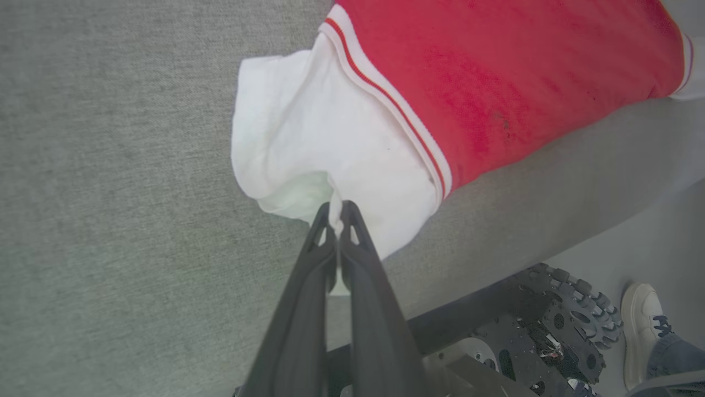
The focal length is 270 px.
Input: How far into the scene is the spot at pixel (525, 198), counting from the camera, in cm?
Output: 18.8 cm
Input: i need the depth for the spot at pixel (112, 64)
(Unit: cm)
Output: 11.6 cm
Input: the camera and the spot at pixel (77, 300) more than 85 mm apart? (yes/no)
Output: Yes
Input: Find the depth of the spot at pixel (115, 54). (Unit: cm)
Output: 11.6 cm
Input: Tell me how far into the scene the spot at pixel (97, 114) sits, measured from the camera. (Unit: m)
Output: 0.114 m
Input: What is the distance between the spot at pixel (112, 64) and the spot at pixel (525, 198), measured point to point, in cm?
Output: 24.9 cm
